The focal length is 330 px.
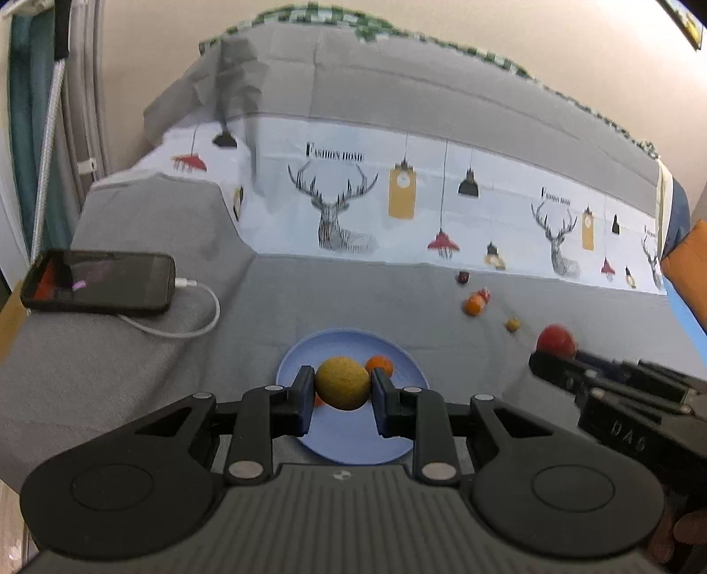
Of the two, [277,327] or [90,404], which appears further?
[277,327]

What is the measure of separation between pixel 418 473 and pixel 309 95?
706 millimetres

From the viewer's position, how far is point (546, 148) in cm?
71.0

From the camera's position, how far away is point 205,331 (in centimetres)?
28.0

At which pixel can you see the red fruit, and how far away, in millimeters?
[556, 339], 180 millimeters

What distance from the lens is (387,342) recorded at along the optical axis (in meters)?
0.47

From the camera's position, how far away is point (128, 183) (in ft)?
1.30

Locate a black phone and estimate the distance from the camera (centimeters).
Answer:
(100, 283), 24.8 centimeters

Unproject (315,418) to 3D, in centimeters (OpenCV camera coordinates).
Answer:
(-3.6, 15.0, 37.8)

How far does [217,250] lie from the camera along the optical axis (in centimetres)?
42.8

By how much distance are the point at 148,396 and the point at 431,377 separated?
37.7 centimetres

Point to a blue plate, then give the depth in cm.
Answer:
[354,442], 36.6 cm

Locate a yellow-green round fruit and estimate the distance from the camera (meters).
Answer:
(343, 382), 0.134 meters

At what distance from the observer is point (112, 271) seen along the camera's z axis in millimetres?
264

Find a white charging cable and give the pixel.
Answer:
(190, 335)

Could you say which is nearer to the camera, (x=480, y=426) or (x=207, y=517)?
(x=207, y=517)

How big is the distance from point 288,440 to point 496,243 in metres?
0.66

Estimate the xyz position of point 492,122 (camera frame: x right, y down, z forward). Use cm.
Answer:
(36.4, -42.6, 67.0)

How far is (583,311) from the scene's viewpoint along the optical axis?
0.66 meters

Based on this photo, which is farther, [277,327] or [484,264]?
[484,264]

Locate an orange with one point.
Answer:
(379, 364)

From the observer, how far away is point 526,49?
0.67 metres

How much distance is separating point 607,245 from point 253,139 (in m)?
1.07
